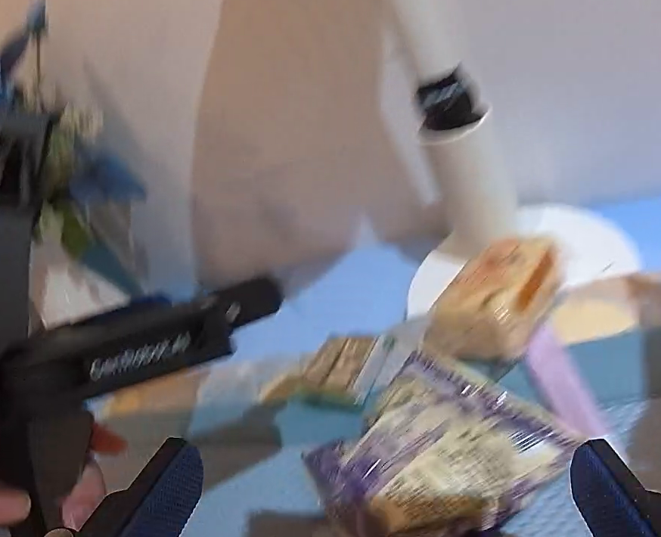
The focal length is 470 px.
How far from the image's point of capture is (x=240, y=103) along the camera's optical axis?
0.368m

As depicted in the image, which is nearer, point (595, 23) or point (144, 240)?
point (595, 23)

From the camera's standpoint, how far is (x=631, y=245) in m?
0.267

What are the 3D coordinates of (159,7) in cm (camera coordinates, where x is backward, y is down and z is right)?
(-32.3, -21.6, -14.5)

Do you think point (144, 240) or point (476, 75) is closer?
point (476, 75)

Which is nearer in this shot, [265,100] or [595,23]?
[595,23]

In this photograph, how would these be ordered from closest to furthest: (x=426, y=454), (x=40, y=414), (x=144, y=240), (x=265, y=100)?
(x=40, y=414) → (x=426, y=454) → (x=265, y=100) → (x=144, y=240)

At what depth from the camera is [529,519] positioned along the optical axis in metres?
0.176

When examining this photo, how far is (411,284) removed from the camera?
36.0 centimetres

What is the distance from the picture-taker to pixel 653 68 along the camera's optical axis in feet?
0.827

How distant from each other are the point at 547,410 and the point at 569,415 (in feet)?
0.040

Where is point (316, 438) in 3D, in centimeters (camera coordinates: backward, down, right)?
(-27.1, 10.3, -1.0)

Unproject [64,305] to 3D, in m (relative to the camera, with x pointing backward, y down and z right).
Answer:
(-0.375, 0.028, -0.244)

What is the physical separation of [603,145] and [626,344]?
0.575 feet

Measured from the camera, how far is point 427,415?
0.195 m

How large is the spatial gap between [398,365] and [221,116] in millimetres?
255

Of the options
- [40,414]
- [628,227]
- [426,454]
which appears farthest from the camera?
[628,227]

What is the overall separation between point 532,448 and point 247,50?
0.333 metres

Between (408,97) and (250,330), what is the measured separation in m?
0.235

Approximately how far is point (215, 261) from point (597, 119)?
39.2cm

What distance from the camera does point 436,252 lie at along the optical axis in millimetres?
352

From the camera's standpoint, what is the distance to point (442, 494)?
0.164 metres

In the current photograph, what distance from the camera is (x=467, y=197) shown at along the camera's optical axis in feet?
0.941
